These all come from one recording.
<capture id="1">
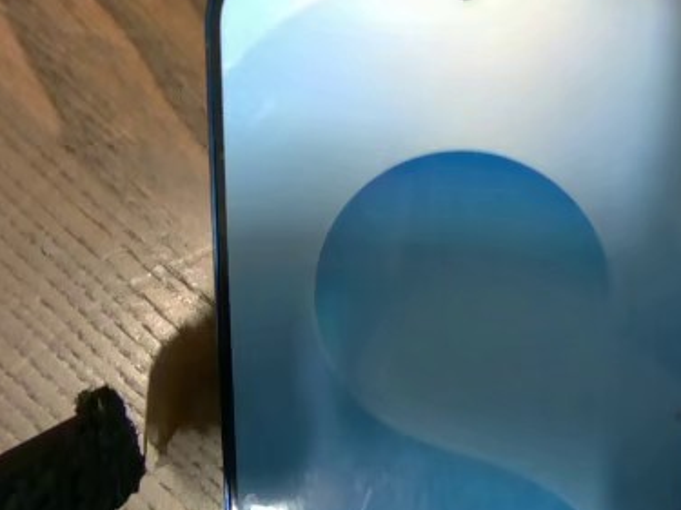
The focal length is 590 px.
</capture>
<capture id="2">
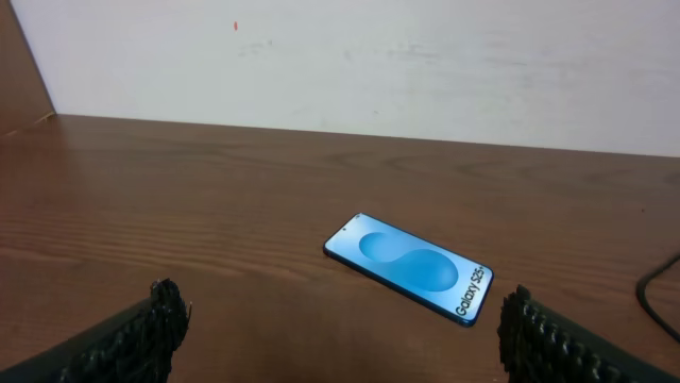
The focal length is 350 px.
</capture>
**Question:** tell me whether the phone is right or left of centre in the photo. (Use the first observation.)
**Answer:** Right.

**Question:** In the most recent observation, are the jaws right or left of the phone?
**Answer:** Left.

